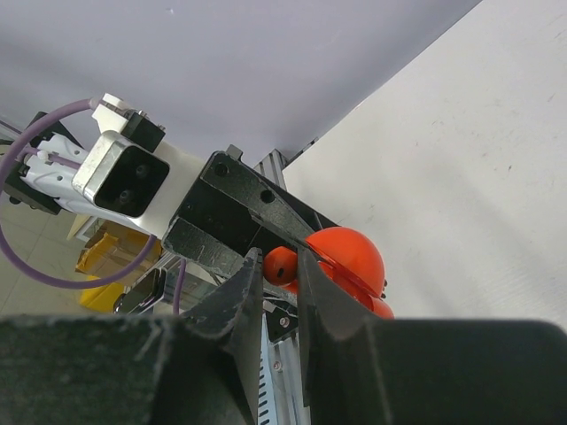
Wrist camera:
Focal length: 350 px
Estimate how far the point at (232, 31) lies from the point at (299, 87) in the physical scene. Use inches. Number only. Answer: 6.2
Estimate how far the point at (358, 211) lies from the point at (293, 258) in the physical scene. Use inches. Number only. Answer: 13.8
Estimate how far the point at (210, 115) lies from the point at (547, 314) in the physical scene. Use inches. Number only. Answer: 23.7
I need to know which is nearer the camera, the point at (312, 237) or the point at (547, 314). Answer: point at (312, 237)
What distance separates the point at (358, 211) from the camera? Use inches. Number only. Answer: 18.9
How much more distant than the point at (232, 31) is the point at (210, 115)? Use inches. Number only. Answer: 3.7
